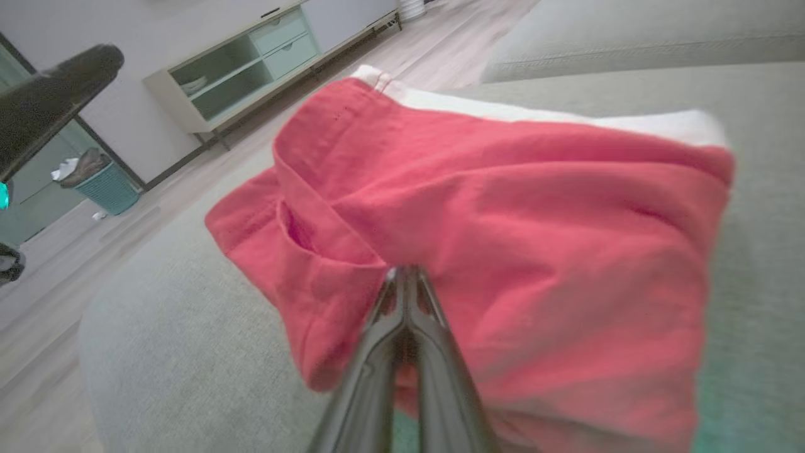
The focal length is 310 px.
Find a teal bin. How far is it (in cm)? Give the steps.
Position in the image: (107, 189)
Edges: (94, 174), (121, 212)
Size in pixels = √((121 − 94)² + (212 − 174)²) = 47 px
True size ≈ 24.1 cm
Distance = focal length × true size / size in pixels = 310 × 24.1 / 47 = 159.0 cm
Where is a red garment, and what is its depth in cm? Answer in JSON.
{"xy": [551, 212], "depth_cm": 9.1}
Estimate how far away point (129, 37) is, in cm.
162.8
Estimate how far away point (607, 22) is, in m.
0.405
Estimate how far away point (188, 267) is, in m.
0.280
